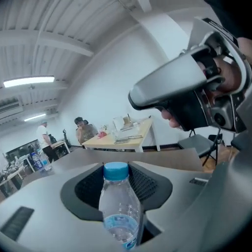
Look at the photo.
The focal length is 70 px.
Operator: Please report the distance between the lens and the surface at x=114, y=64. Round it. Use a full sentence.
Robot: From the viewpoint of this photo, the surface at x=114, y=64 is 1.43 m away.
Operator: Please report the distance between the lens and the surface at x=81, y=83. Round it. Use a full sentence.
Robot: From the viewpoint of this photo, the surface at x=81, y=83 is 2.05 m away.
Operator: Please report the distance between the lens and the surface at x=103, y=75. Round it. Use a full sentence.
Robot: From the viewpoint of this photo, the surface at x=103, y=75 is 1.65 m away.
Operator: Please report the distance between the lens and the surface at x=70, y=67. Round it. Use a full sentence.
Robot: From the viewpoint of this photo, the surface at x=70, y=67 is 1.67 m away.
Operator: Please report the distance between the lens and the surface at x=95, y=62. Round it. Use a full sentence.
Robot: From the viewpoint of this photo, the surface at x=95, y=62 is 1.58 m away.
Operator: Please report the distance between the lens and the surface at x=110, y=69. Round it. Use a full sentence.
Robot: From the viewpoint of this photo, the surface at x=110, y=69 is 1.51 m away.
